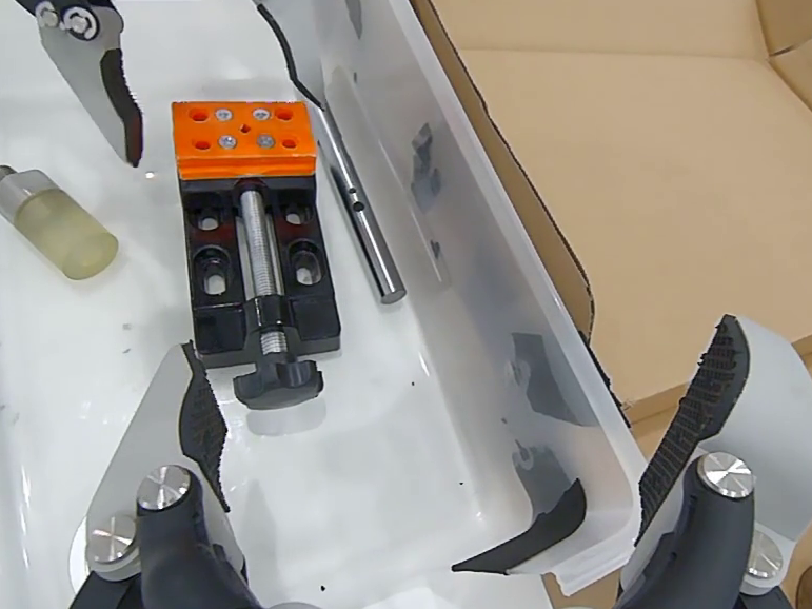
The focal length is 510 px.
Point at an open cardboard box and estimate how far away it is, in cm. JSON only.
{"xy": [708, 193], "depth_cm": 27.3}
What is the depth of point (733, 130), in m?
0.313
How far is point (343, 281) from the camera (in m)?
0.251
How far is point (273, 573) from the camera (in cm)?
19.5
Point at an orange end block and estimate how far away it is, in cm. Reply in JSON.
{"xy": [245, 141], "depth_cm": 21.4}
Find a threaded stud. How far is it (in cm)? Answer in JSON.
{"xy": [61, 232], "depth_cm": 20.4}
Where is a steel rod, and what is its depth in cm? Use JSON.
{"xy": [362, 213], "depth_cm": 25.7}
